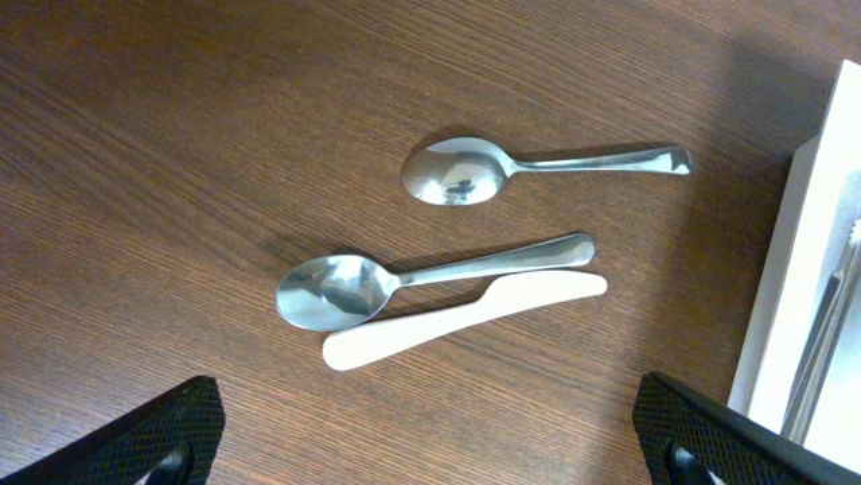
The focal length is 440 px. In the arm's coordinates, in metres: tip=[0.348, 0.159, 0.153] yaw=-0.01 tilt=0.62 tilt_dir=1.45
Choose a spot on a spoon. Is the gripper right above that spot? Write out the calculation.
Spoon: pixel (455, 174)
Spot straight below the gripper: (408, 346)
Error right in the picture: about 0.027 m
Error up in the picture: about 0.103 m
Picture right, in the arm's axes = (cos(yaw), sin(yaw)) = (cos(-0.01), sin(-0.01)) = (1.000, -0.010)
Picture up, in the arm's axes = (-sin(yaw), cos(yaw)) = (0.010, 1.000)
Move = error right * picture right + error up * picture up = 0.027 * (1.000, -0.010) + 0.103 * (0.010, 1.000) = (0.028, 0.103) m
New position = tip + move = (0.348, 0.159) + (0.028, 0.103) = (0.376, 0.262) m
Distance to move = sqrt(0.028^2 + 0.103^2) = 0.107 m
Lined up (within 0.02 m)? 0.107 >= 0.02, so no
